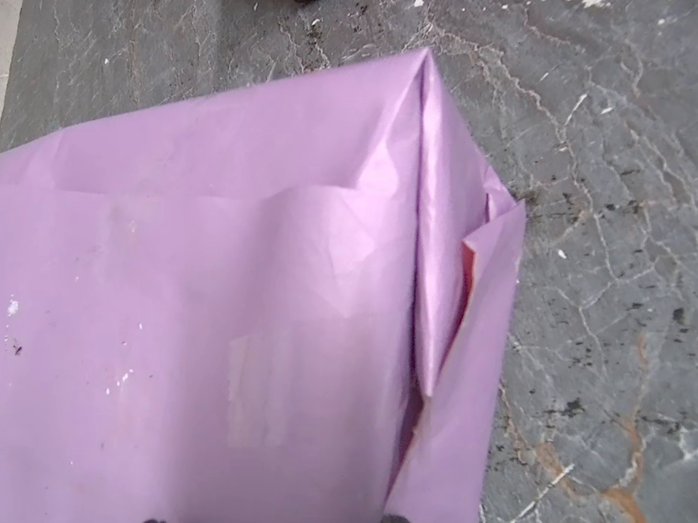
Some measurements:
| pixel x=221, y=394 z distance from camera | 3 in |
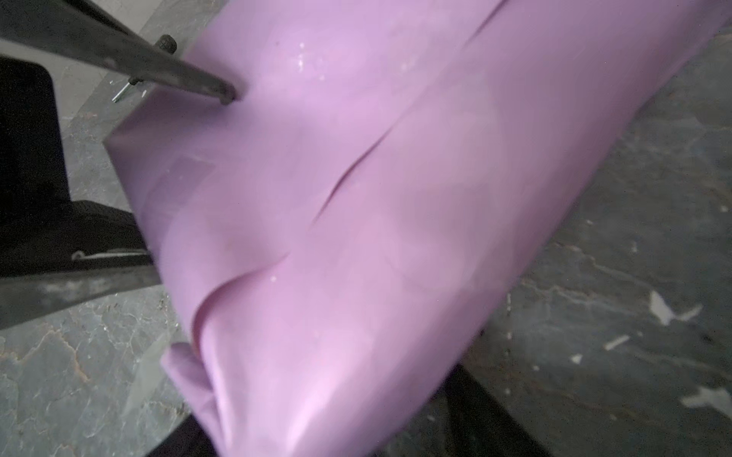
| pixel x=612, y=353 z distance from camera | 3 in |
